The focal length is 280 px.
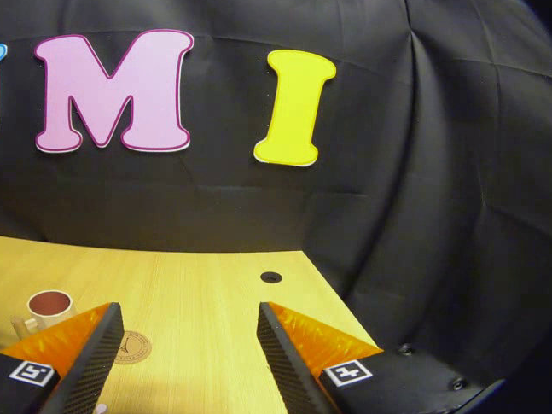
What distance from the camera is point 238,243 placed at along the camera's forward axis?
2.387ft

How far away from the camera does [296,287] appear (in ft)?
1.975

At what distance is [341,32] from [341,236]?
63.0 cm

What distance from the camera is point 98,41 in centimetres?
38.0

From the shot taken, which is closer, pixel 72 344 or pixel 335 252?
pixel 72 344

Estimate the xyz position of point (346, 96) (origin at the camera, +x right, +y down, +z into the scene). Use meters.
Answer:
(0.200, -0.302, 0.634)

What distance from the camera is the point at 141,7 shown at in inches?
14.99

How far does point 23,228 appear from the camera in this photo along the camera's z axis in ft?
1.658

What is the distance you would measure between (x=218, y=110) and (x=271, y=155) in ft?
0.556

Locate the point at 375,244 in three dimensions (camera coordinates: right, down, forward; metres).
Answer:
(0.312, 0.129, 0.797)

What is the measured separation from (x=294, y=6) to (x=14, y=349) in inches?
30.03

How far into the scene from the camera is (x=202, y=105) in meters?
0.534

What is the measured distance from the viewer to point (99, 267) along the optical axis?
0.538 m

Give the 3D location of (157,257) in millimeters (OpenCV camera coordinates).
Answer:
(-294, 152, 644)

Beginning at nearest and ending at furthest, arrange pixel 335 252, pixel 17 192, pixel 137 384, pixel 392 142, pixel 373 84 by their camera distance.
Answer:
pixel 137 384
pixel 17 192
pixel 373 84
pixel 392 142
pixel 335 252

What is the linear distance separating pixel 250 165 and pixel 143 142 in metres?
0.251

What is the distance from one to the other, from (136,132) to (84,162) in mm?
148

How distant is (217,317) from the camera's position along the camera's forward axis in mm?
464

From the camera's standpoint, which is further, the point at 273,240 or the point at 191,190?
the point at 273,240

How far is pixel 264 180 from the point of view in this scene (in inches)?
26.06

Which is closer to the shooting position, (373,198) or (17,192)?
(17,192)

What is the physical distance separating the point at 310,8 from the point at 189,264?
2.577 ft

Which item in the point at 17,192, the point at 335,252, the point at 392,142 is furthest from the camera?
the point at 335,252
